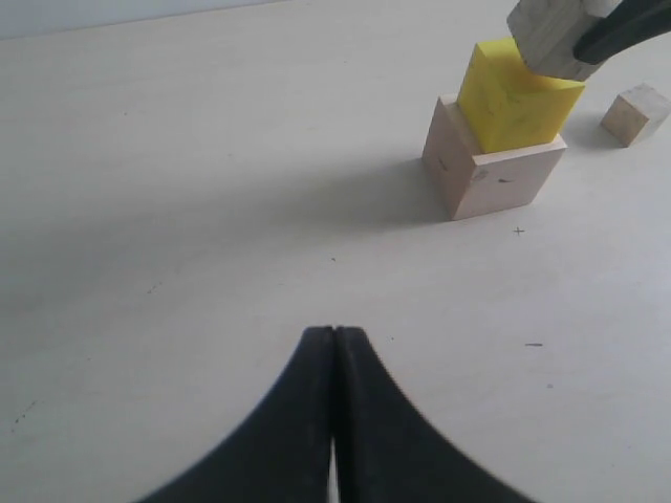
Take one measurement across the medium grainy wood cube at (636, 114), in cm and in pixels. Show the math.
Physical size: about 4.9 cm
Edges: (617, 97), (654, 130)
Size in the image = sqrt((654 - 617)^2 + (130 - 97)^2) = 50 px
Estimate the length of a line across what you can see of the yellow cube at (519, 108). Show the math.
Physical size: about 8.4 cm
Edges: (466, 74), (558, 133)
Size in the image = sqrt((558 - 466)^2 + (133 - 74)^2) = 109 px
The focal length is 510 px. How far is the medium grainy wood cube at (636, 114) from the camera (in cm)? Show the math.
Distance from the camera = focal length * physical size / size in the image = 510 * 4.9 / 50 = 50.0 cm
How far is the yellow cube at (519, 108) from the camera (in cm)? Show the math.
Distance from the camera = focal length * physical size / size in the image = 510 * 8.4 / 109 = 39.3 cm
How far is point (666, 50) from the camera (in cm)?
60.6
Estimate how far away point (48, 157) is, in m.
0.49
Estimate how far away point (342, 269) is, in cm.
43.4
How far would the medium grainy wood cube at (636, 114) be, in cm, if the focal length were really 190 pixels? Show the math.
Distance from the camera = focal length * physical size / size in the image = 190 * 4.9 / 50 = 18.6 cm
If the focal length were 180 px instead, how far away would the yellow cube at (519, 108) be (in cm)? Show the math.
Distance from the camera = focal length * physical size / size in the image = 180 * 8.4 / 109 = 13.9 cm
